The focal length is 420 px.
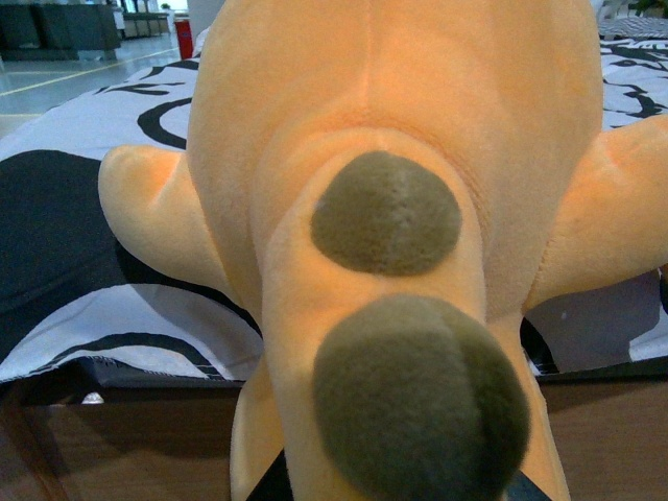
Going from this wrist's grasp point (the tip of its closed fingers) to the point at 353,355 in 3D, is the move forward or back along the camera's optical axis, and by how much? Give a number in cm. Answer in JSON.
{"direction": "back", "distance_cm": 4.8}

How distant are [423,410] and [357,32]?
0.230 feet

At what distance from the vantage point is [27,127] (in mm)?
237

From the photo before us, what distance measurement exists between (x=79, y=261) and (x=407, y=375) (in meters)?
0.16

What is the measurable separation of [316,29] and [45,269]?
0.14 metres

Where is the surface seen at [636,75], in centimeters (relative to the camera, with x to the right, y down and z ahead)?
(38.1, -22.7, 52.0)

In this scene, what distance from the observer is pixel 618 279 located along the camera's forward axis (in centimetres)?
11.3

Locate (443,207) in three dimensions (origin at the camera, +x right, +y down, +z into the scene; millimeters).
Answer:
(16, -7, 61)

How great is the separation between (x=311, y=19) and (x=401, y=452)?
80 mm

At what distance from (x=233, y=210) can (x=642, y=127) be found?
10.9 cm

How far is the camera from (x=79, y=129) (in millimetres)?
227

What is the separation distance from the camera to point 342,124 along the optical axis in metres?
0.07

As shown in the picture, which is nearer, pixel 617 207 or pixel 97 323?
pixel 617 207

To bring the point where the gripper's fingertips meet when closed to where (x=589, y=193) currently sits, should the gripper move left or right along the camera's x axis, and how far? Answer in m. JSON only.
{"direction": "right", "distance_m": 0.057}

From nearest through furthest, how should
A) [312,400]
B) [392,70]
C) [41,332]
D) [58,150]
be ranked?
[312,400]
[392,70]
[41,332]
[58,150]

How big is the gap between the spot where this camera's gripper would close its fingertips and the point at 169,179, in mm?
74

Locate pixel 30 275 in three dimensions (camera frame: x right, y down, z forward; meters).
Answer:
(-0.115, 0.008, 0.156)

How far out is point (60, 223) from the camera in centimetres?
17.2

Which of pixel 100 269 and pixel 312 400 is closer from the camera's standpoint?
pixel 312 400

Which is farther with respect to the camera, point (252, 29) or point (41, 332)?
point (41, 332)

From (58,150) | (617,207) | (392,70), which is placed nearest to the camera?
(392,70)

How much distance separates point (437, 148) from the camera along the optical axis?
0.233 feet

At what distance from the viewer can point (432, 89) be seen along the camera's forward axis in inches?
3.02

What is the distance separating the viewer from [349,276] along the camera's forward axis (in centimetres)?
6.0

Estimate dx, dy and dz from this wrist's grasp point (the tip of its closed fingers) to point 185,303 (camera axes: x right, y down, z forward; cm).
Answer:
(-6.6, -0.4, 6.1)

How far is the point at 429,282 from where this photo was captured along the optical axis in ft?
0.19

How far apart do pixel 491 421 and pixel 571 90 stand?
0.09 metres
